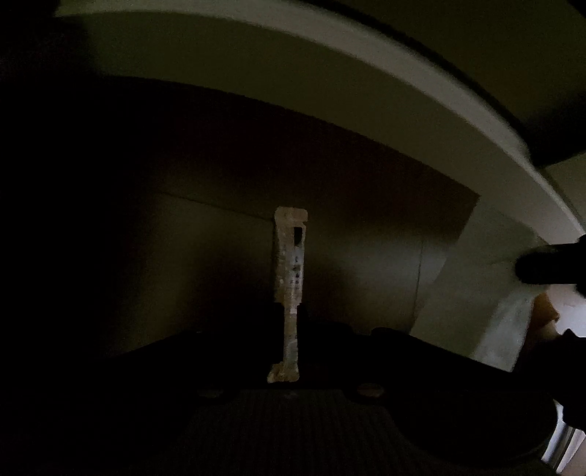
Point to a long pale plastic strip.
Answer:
(289, 257)

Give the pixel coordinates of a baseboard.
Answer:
(366, 80)

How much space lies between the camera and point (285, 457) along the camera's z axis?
0.139 feet

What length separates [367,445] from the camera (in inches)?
1.75

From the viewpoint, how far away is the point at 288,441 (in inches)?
1.85

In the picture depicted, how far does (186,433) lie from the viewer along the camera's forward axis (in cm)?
4.6

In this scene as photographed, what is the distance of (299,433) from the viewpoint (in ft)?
0.161

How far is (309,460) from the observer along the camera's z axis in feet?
0.136
